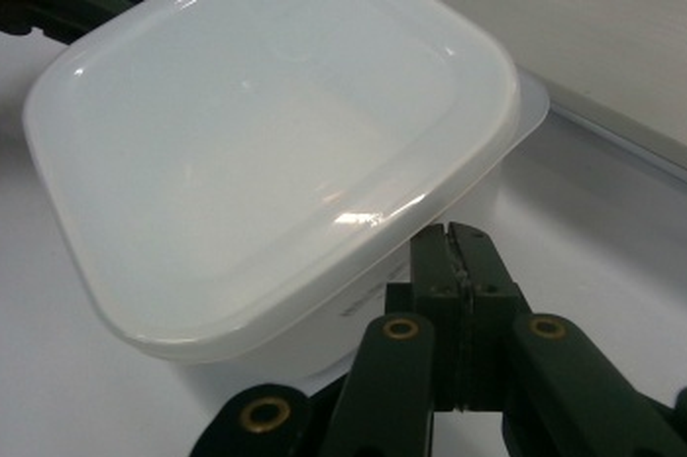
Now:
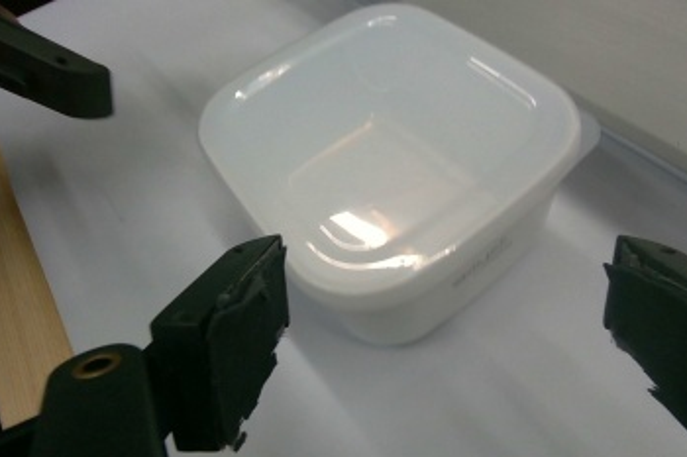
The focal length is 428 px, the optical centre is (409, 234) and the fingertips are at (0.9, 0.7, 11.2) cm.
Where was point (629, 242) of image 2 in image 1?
[453, 228]
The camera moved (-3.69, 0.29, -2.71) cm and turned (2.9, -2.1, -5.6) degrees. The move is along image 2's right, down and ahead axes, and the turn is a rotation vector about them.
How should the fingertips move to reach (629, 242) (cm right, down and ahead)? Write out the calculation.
Match in image 1: (453, 228)
Lens distortion: small
Corrected for the turn = (453, 228) rotated by (-2.9, 2.1, 5.6) degrees = (468, 255)
Shift in x = 468 - 629 = -161 px
Pixels from centre = 468 - 409 = 59 px
Depth = (focal length × move right - pixels from centre × move ahead) / shift = (428 × (-3.69) - 59 × (-2.71)) / (-161) = (-1579.32 - (-159.89)) / (-161) = -1419.43 / (-161) = 8.8 cm
Right of the camera = (x - centre x) × depth / focal length = (629 - 409) × 8.8 / 428 = 4.5 cm
Down from the camera = (y - centre y) × depth / focal length = (242 - 234) × 8.8 / 428 = 0.2 cm
Offset = (right, down, depth) - fingertips = (4.5, 0.2, 8.8) - (0.9, 0.7, 11.2) = (3.6, -0.5, -2.4) cm
Between the fingers? maybe
